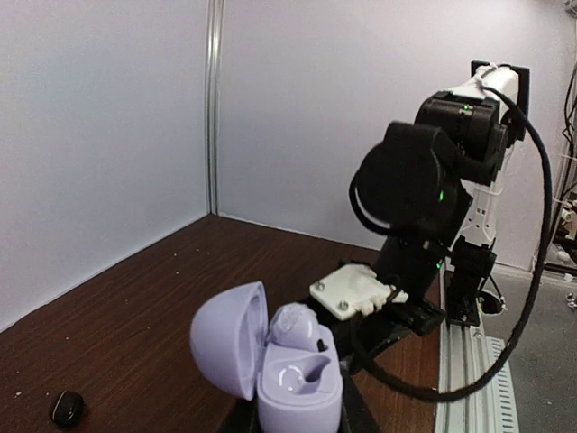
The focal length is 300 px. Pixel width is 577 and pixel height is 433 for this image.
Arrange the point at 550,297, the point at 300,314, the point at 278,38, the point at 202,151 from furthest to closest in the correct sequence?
1. the point at 202,151
2. the point at 278,38
3. the point at 550,297
4. the point at 300,314

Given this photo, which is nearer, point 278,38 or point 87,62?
point 87,62

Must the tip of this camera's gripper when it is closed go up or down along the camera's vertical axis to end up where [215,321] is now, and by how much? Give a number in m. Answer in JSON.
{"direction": "up", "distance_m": 0.032}

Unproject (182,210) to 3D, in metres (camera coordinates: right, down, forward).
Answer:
(-0.344, -0.047, 0.873)

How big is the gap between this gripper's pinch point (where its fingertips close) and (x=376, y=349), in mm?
177

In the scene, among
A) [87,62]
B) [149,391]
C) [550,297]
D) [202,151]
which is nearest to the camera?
[149,391]

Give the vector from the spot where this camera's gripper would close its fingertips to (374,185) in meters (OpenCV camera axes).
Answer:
(0.049, -0.079, 0.096)

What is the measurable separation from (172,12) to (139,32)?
5.39 inches

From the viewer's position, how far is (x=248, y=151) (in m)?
0.90

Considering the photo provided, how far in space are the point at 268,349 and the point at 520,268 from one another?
0.88 metres

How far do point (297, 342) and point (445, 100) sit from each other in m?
0.27

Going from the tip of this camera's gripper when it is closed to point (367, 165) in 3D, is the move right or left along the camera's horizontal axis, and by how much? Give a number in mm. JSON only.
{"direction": "right", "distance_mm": 46}

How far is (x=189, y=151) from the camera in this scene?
33.74 inches

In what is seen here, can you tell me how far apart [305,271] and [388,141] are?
0.51m

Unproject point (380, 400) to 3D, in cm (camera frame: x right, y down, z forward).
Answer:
(11.4, 23.5, 35.3)

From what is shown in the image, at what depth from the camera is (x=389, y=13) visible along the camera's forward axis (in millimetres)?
612

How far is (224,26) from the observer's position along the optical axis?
0.79 meters

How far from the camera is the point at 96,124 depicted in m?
0.54

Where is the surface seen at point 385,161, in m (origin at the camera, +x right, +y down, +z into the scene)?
(0.057, -0.041, 0.186)

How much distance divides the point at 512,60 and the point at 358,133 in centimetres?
45.4

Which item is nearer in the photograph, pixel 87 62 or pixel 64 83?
pixel 64 83

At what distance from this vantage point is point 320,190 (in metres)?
0.85

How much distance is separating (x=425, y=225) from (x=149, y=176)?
733mm

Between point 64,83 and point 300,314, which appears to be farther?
point 64,83

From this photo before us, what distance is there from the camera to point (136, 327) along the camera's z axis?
451 mm

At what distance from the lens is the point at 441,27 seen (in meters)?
0.58

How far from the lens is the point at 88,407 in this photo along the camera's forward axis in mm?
290
